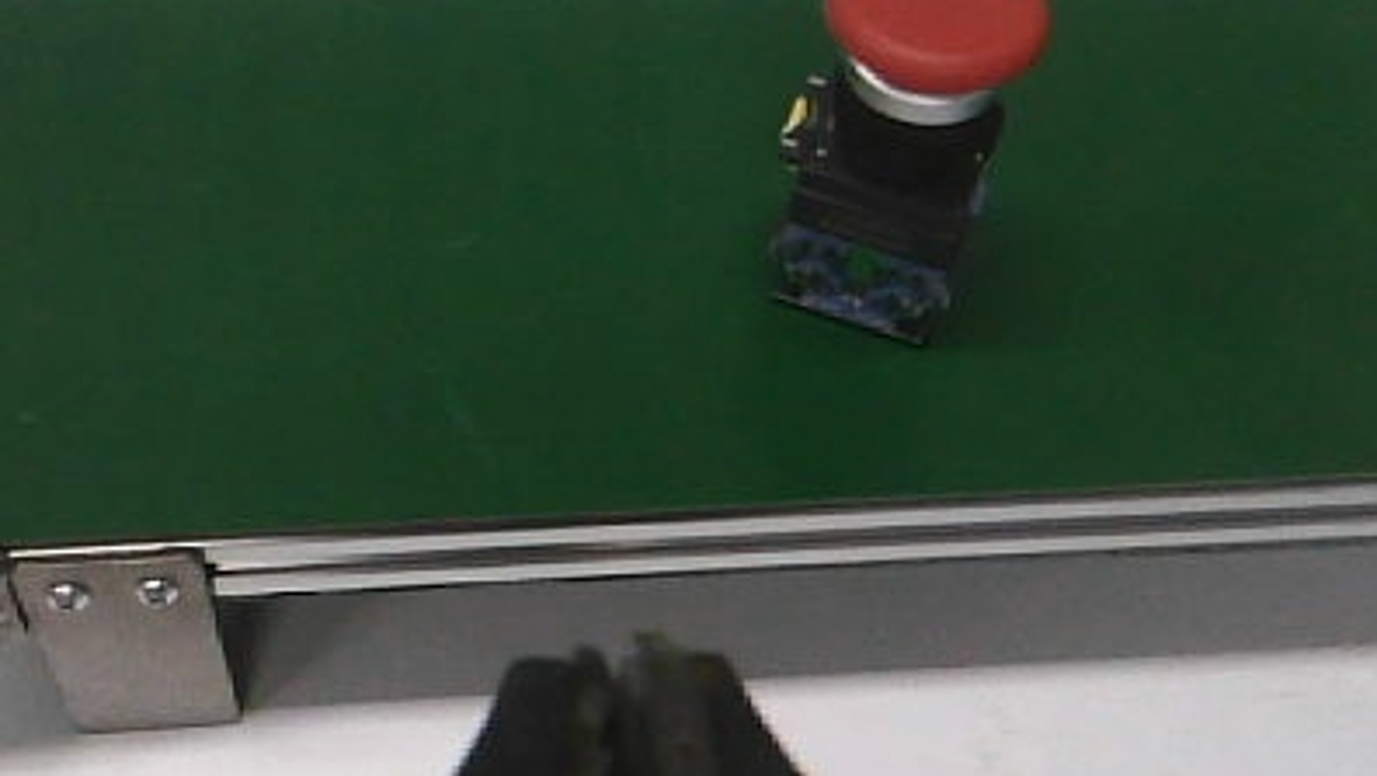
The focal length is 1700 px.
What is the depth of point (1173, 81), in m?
0.39
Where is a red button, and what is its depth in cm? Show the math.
Location: (947, 19)
Endpoints: (825, 13), (1048, 13)
Size in the image = 1048 − 825 = 223 px
Physical size ≈ 3.9 cm
Depth = focal length × physical size ÷ size in the image = 1700 × 3.9 ÷ 223 = 29.7 cm
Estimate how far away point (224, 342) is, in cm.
33.2
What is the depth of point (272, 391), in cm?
32.6
